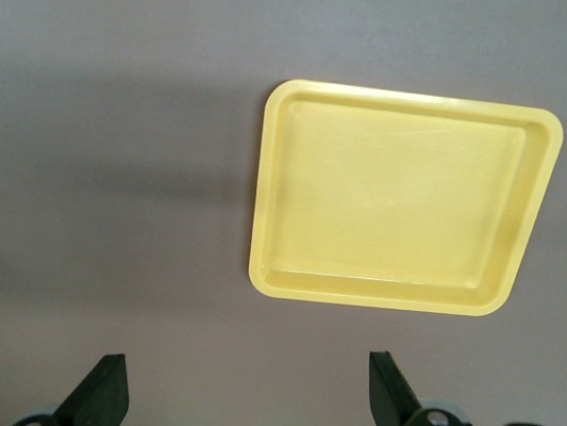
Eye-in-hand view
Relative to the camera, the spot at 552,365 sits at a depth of 0.598 m.
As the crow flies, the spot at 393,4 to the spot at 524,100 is 0.187 m.
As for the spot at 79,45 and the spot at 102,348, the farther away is the spot at 102,348.
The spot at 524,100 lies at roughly 0.469 m from the camera.
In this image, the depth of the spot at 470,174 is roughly 0.497 m.
